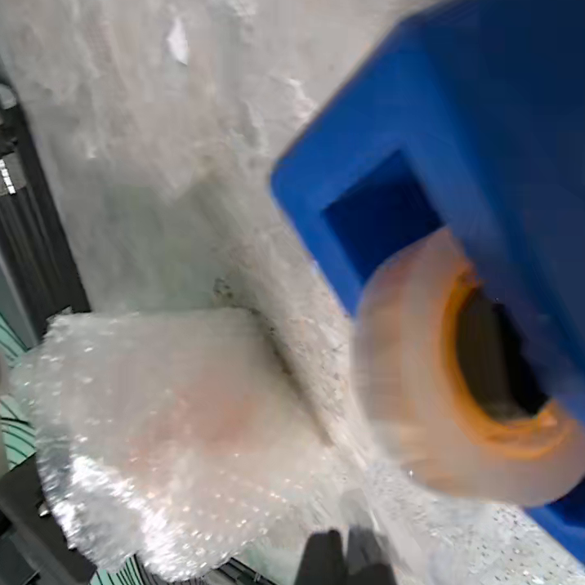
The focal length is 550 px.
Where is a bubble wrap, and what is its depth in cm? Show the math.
Pixel: (183, 454)
Edge pixels: (102, 315), (231, 556)
Apparent span = √((231 − 102)² + (556 − 315)²) = 273 px
Actual span ≈ 12.8 cm
Distance = focal length × actual span ÷ apparent span = 550 × 12.8 ÷ 273 = 25.8 cm
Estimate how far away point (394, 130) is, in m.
0.093
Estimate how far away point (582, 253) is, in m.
0.089
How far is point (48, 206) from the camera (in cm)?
51.1
